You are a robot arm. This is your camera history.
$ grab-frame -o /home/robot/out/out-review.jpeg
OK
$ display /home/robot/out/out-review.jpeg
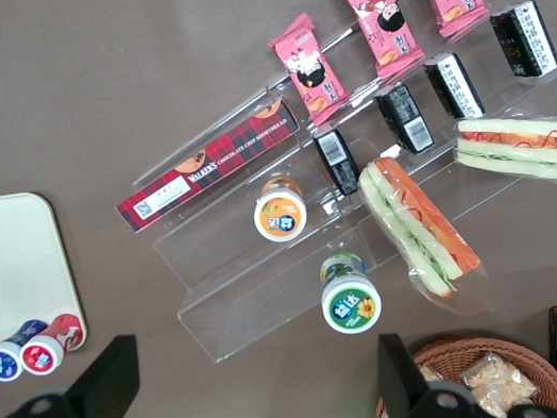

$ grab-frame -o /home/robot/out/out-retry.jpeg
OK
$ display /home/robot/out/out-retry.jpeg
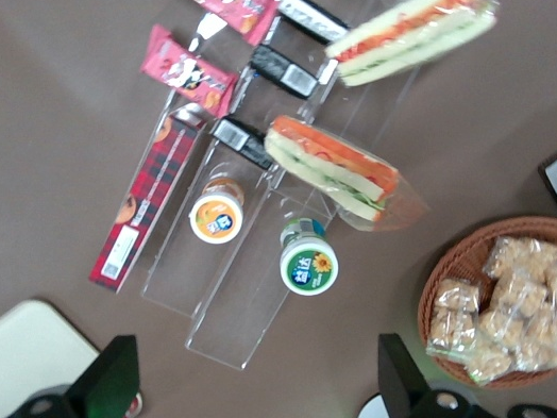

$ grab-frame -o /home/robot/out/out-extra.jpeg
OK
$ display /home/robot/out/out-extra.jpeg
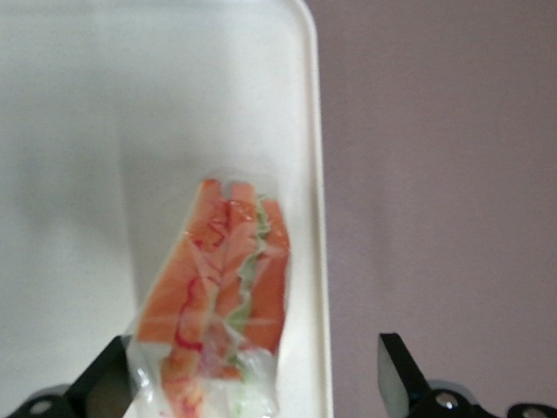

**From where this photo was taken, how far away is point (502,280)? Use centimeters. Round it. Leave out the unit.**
25

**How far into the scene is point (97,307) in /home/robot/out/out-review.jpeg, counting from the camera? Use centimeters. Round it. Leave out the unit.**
67

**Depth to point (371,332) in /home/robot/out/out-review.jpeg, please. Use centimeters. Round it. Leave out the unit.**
65

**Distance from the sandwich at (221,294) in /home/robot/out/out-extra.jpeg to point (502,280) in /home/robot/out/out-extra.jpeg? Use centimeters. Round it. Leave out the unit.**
19

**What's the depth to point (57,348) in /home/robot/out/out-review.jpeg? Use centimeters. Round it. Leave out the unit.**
61

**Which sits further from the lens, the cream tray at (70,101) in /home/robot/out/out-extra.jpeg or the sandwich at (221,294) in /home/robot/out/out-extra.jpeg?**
cream tray

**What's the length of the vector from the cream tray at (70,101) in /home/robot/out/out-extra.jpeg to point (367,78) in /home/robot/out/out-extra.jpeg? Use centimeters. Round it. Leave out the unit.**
16

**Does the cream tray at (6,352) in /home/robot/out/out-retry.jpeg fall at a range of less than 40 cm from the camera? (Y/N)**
N.

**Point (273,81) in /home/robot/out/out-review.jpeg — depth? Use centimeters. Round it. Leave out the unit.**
56

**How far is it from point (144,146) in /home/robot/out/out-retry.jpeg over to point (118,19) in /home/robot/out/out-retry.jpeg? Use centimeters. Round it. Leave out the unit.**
17

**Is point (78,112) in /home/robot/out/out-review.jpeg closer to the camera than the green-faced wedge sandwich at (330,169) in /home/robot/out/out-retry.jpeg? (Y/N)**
N.

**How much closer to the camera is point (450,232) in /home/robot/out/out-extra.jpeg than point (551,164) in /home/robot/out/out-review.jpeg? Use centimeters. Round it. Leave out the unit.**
11

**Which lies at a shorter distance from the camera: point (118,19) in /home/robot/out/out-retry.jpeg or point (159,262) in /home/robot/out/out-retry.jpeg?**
point (118,19) in /home/robot/out/out-retry.jpeg

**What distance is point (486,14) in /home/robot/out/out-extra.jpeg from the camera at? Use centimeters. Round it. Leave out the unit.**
24

